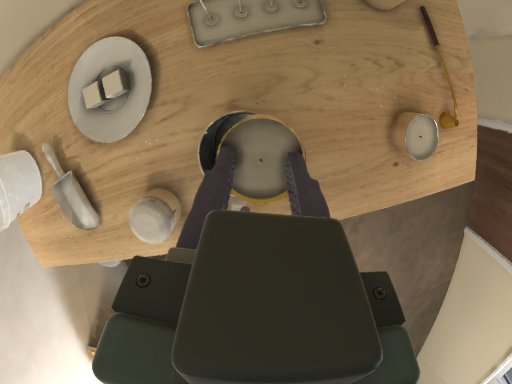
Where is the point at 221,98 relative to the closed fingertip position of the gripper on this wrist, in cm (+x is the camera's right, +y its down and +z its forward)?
(-4.7, -9.5, 11.2)

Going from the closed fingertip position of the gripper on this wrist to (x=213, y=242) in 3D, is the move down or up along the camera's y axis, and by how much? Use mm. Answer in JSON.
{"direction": "down", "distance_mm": 33}

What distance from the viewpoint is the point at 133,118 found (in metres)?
0.27

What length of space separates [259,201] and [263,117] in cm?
6.2

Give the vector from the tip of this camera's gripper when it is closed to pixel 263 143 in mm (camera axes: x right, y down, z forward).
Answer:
(2, -11, -2)

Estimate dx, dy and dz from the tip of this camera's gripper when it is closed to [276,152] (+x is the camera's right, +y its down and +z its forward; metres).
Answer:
(0.011, -0.005, 0.000)

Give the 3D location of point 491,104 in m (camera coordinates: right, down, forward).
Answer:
(1.418, -0.527, 0.829)

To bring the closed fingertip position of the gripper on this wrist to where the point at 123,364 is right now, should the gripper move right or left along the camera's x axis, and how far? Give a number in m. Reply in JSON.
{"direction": "left", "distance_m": 0.032}

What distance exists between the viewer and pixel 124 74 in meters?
0.25

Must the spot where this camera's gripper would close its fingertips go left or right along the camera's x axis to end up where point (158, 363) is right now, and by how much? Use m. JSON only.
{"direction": "left", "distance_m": 0.024}

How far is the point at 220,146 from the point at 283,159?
0.05m

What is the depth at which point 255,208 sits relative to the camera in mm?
334

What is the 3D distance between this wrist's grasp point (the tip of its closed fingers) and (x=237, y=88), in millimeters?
153

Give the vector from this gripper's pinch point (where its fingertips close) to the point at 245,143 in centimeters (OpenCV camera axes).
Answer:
(-1.1, -1.1, -0.2)

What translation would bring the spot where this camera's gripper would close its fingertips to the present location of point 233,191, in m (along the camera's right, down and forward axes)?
(-0.021, 0.023, 0.008)

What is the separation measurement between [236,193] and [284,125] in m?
0.06

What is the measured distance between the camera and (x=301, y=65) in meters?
0.26

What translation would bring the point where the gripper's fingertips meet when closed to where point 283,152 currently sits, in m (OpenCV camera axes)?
(0.016, -0.005, 0.000)

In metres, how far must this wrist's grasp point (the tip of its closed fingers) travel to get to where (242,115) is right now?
0.14

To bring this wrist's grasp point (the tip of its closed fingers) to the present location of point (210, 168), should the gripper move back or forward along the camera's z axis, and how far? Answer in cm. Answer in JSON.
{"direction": "forward", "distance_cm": 8.4}
